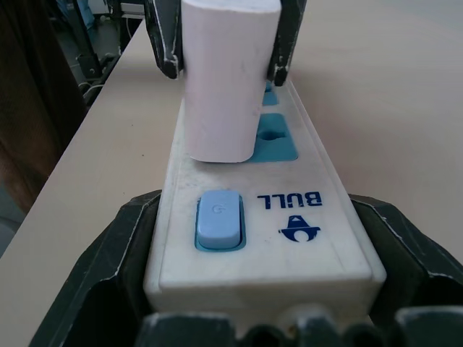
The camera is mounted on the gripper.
The estimated depth of the blue switch from the camera is 0.072 m.
The estimated depth of the charger from the camera is 0.074 m.
The estimated depth of the blue socket from the camera is 0.106 m.
The estimated depth of the power strip from the camera is 0.071 m.
Side to side, the width of the blue switch is about 0.012 m.
The blue switch and the charger sit about 0.036 m from each other.
